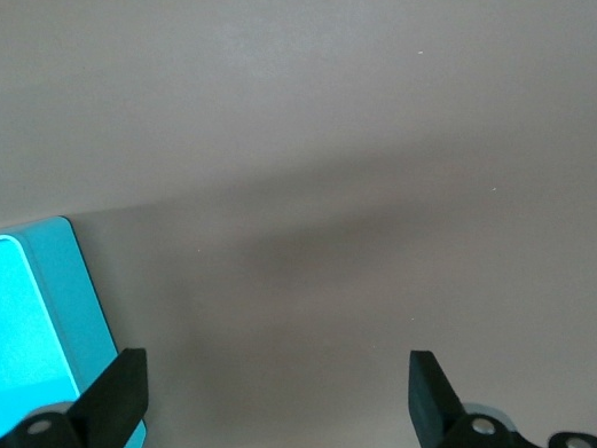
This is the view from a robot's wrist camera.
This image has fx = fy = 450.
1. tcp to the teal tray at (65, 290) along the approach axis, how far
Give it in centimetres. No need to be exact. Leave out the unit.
29
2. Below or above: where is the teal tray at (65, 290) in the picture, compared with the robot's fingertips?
above
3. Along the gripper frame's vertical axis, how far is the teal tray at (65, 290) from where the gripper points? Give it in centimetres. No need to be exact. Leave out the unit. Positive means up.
-7
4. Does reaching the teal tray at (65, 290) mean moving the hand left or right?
left
